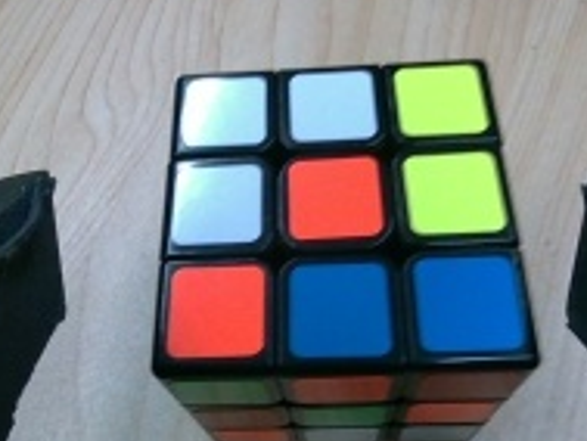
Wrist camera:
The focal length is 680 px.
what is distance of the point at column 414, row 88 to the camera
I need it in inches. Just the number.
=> 5
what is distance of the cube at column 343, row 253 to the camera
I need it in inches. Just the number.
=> 4
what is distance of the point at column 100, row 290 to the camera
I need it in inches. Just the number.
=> 7
